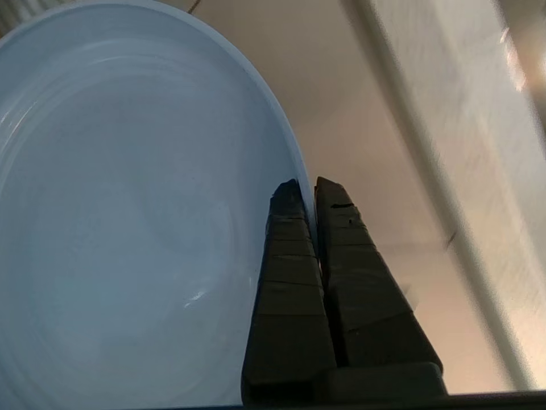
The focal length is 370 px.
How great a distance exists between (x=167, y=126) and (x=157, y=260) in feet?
0.228

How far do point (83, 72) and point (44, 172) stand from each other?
58 millimetres

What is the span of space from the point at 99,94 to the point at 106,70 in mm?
13

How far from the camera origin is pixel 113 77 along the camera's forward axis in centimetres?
19.3

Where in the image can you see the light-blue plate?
(90, 227)

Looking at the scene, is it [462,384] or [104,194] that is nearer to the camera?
[104,194]

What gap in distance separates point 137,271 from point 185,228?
3.4 cm

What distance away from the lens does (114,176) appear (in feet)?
0.664

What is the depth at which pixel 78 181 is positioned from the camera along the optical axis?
20.3 cm

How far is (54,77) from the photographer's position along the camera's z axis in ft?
0.656

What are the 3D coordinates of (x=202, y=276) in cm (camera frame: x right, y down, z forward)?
(-3.5, 3.5, 18.5)

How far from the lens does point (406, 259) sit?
368 millimetres

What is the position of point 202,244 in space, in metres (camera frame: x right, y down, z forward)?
(-0.036, 0.019, 0.187)

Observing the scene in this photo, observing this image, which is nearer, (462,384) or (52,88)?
(52,88)

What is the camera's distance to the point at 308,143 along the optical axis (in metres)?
0.389

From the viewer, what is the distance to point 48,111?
0.671ft

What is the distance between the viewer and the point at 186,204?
19.2cm
